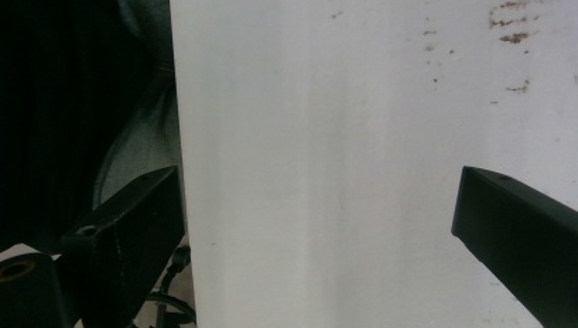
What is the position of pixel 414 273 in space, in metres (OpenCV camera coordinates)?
(0.091, 0.079, 0.221)

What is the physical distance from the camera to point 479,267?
216mm

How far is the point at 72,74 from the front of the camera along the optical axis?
0.292m

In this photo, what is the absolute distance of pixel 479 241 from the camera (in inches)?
3.43

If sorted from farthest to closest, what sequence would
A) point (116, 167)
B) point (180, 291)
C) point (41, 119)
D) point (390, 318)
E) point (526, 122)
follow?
1. point (180, 291)
2. point (116, 167)
3. point (41, 119)
4. point (390, 318)
5. point (526, 122)

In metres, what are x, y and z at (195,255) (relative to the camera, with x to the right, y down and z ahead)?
(-0.073, 0.071, 0.240)

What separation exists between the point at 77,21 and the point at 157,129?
0.124 meters

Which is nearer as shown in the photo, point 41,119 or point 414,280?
point 414,280

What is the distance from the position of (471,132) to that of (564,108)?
59 mm

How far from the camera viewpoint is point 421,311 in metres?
0.223

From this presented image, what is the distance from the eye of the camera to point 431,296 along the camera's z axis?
221mm

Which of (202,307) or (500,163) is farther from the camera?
(202,307)

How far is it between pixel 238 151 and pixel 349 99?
3.52 inches

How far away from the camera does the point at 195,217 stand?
0.777ft

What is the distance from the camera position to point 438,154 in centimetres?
21.3

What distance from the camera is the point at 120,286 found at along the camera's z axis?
0.217ft

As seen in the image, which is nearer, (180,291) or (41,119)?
(41,119)

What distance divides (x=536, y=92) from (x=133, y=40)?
36.8 cm

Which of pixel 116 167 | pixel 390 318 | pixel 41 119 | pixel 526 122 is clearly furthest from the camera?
pixel 116 167

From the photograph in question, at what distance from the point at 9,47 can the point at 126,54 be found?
9.3 centimetres

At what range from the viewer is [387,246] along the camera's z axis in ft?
0.728

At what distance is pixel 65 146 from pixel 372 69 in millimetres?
295

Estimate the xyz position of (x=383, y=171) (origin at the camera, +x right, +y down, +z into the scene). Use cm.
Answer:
(6.7, 0.5, 21.8)
